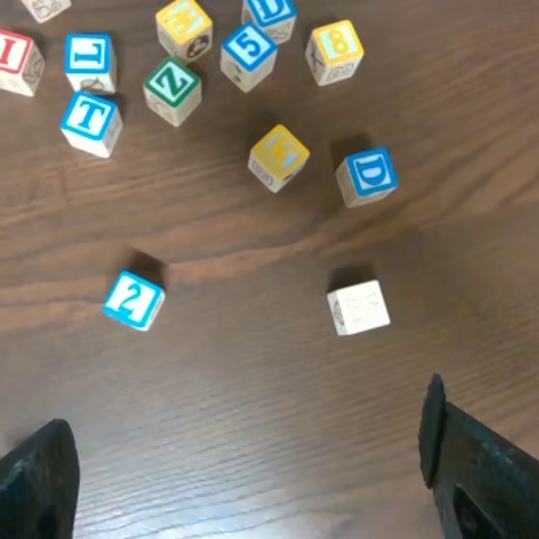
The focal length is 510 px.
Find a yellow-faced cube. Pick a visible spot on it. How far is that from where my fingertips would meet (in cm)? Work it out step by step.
Where the fingertips would meet: at (238, 457), depth: about 9.5 cm
Yellow-faced cube: at (278, 159), depth: about 34.6 cm
Forward = object depth - fingertip depth = 34.6 - 9.5 = 25.1 cm
Right of the fingertips: about 2.6 cm
Down from the fingertips: about -11.1 cm
Straight-line distance = sqrt(forward^2 + right^2 + down^2) = sqrt(25.1^2 + 2.6^2 + (-11.1)^2) = 27.6 cm
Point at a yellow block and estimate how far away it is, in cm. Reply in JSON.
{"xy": [184, 17], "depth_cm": 35.7}
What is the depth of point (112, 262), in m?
0.358
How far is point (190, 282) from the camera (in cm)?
36.0
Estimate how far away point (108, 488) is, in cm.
33.6
